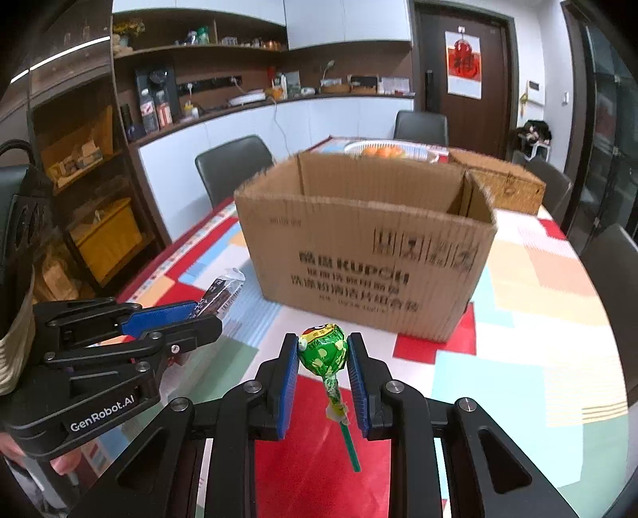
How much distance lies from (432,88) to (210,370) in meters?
2.561

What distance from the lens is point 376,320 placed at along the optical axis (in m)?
0.254

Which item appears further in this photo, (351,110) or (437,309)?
(351,110)

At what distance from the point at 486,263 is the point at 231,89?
80.26 inches

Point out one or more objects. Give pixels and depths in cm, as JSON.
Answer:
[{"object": "green-wrapped lollipop", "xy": [322, 347], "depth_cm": 9.8}, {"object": "open cardboard box", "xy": [367, 255], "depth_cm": 20.0}, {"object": "bar", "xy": [223, 293], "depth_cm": 15.5}, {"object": "wicker box", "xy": [507, 185], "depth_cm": 42.9}]

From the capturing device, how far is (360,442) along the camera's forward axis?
0.177 meters

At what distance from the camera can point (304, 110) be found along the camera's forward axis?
1.710 metres

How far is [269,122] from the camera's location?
4.526 ft

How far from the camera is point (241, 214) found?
0.227m

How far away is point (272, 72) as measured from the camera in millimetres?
1732

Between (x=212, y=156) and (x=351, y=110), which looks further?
(x=351, y=110)

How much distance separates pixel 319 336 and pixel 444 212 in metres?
0.266

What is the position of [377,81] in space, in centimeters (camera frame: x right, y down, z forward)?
(47.1, -166.9, 159.8)

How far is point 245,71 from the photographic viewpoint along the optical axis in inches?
57.82

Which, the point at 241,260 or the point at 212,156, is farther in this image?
the point at 212,156

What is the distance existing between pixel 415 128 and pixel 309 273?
65.51 inches

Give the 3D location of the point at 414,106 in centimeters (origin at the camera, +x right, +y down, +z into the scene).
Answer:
(73.0, -132.9, 151.9)

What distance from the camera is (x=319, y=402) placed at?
21.1 cm
